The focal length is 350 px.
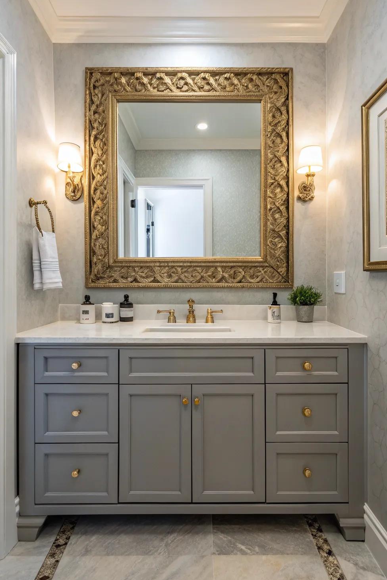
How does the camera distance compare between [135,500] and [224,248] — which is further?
[224,248]

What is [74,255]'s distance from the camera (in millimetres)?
2090

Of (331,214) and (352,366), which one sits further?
(331,214)

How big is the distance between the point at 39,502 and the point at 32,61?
213 cm

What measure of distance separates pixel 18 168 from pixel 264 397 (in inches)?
61.1

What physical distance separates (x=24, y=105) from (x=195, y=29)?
1.07 metres

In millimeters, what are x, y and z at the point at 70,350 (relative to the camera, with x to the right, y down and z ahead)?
(-546, 270, 1565)

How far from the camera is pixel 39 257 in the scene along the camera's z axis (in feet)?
5.71

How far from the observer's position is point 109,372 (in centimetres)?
157

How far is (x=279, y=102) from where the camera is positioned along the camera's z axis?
2.05 m

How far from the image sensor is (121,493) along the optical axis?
5.15 feet

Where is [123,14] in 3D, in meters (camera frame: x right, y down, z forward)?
(-0.39, -1.55, 1.94)

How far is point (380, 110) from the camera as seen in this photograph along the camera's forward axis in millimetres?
1421

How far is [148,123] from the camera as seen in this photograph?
2.07m

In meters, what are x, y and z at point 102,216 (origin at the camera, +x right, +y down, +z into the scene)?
(-0.54, -0.44, 2.08)

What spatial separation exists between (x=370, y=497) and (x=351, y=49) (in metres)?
2.08

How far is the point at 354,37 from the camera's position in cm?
167

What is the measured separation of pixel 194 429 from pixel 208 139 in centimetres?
158

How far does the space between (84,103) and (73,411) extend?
1.72 m

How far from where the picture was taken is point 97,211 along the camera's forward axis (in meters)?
2.08
